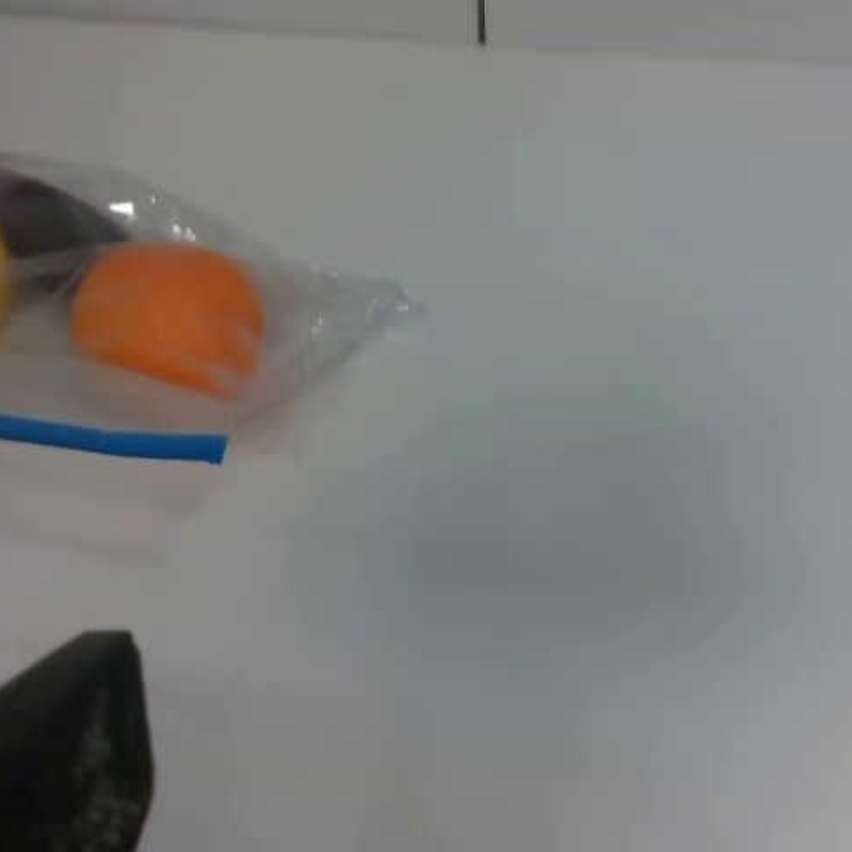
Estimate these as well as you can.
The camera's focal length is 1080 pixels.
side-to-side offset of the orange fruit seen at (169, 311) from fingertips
Left: 13.9 cm
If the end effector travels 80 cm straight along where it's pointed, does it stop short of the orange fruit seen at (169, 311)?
No
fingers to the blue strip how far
30.3 cm
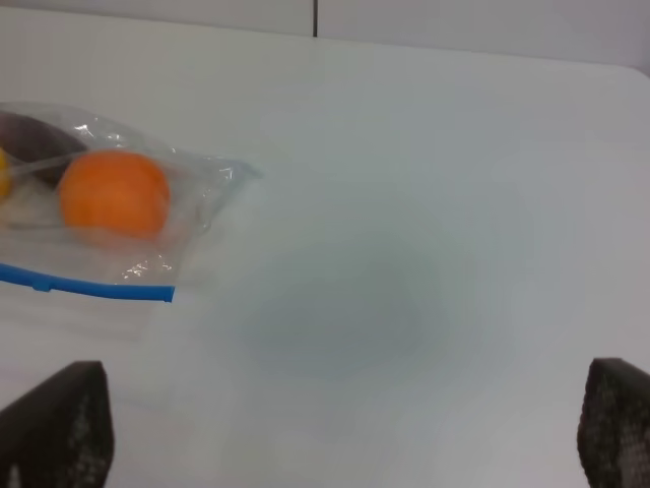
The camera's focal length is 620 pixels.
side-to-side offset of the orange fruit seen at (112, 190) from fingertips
Left: 14.9 cm
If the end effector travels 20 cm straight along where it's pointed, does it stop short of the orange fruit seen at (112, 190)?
Yes
